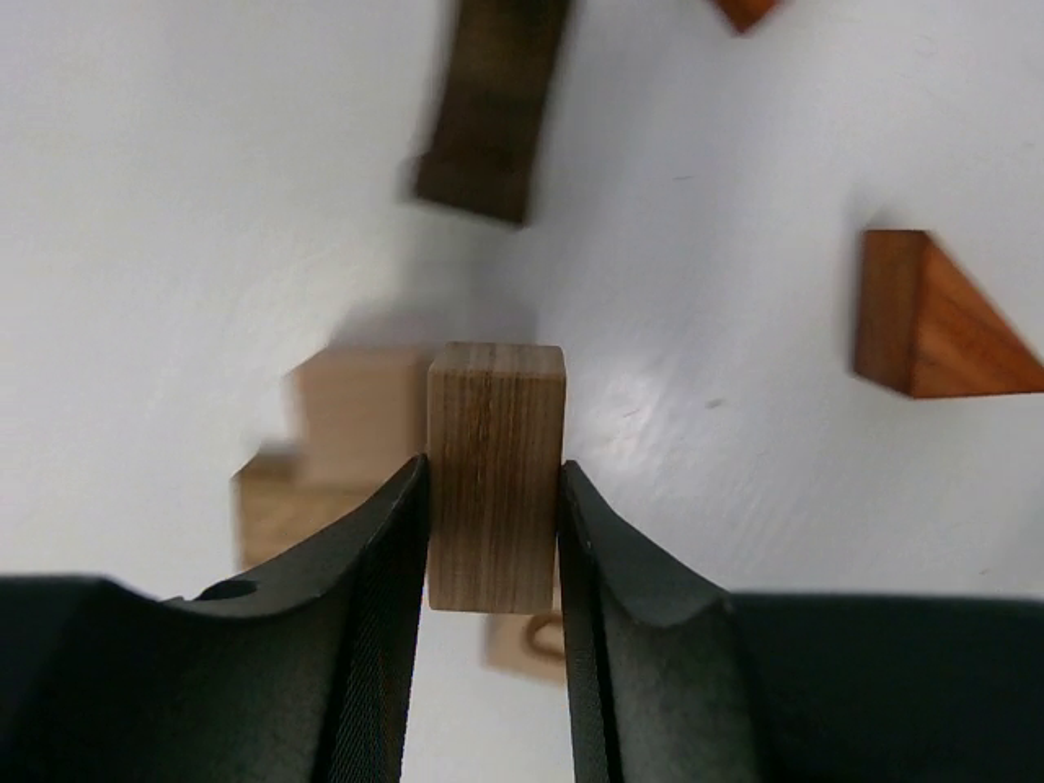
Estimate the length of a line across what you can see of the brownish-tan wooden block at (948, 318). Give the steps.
Real size ≈ 3.5 cm
Opposite edges: (948, 256), (948, 397)
Apparent size = 397 - 256 = 141 px
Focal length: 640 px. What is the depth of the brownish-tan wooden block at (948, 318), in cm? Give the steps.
Distance from the camera = focal length × real size / apparent size = 640 × 3.5 / 141 = 15.9 cm
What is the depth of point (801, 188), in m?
0.175
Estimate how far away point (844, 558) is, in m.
0.205
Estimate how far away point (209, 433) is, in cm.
18.6
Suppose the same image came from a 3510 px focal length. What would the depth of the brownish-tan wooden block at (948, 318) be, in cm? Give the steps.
Distance from the camera = focal length × real size / apparent size = 3510 × 3.5 / 141 = 87.1 cm
